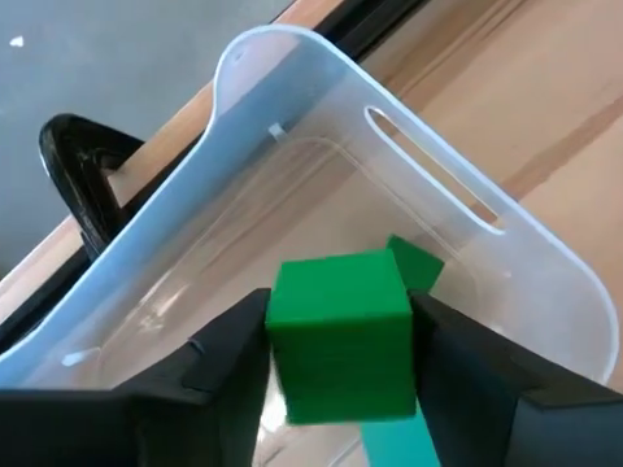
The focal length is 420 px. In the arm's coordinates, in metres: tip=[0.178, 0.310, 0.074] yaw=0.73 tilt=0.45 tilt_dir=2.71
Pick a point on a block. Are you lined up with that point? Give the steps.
Block: at (338, 319)
Where the gripper would land: (344, 310)
Gap right in the picture: about 0.001 m
Gap up in the picture: about 0.001 m
Picture right, in the arm's axes = (cos(yaw), sin(yaw)) = (cos(0.73), sin(0.73)) = (0.745, 0.667)
Picture up, in the arm's axes = (-sin(yaw), cos(yaw)) = (-0.667, 0.745)
Move = gap right * picture right + gap up * picture up = 0.001 * (0.745, 0.667) + 0.001 * (-0.667, 0.745) = (0.000, 0.001) m
Target = tip + move = (0.178, 0.310) + (0.000, 0.001) = (0.178, 0.311) m
Length of the move = sqrt(0.000^2 + 0.001^2) = 0.001 m
Lined up (within 0.02 m)? 0.001 < 0.02, so yes
